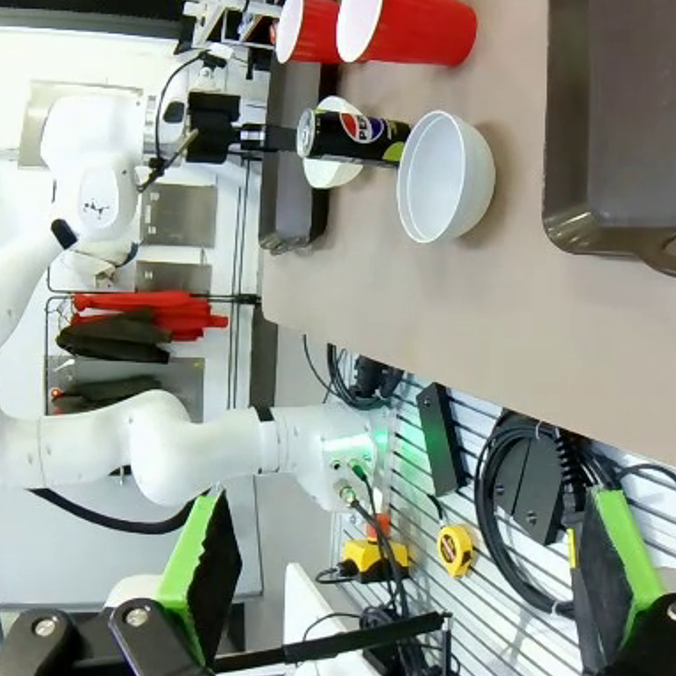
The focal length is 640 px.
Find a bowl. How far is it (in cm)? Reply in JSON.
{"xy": [429, 179], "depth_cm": 58.1}
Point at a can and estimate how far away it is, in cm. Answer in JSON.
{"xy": [333, 135], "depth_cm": 60.9}
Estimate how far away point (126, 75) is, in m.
3.55
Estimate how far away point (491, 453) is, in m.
0.73
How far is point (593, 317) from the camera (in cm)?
42.2
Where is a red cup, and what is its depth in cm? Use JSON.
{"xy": [400, 20], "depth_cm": 51.1}
